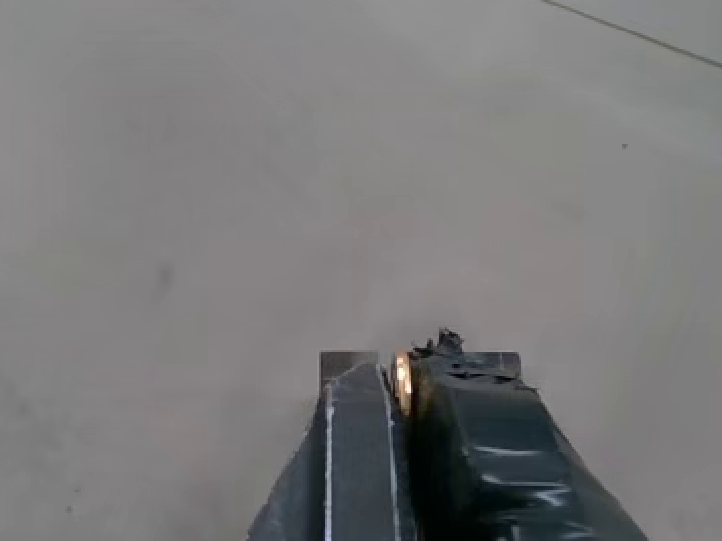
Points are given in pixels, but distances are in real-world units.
Going straight from point (416, 258) to point (612, 524) covers 8.3 cm.
Measured in 3D, the distance from point (213, 402) to point (333, 388) is 5.0 cm.
In this image, the depth of point (213, 402) is roughly 12.6 cm.
In this photo, of point (455, 168) and point (612, 524), the more distant one is point (455, 168).
The range from the camera to point (333, 388) is 8.2 cm.
Of point (349, 439) and point (416, 258), the one farther from the camera is point (416, 258).
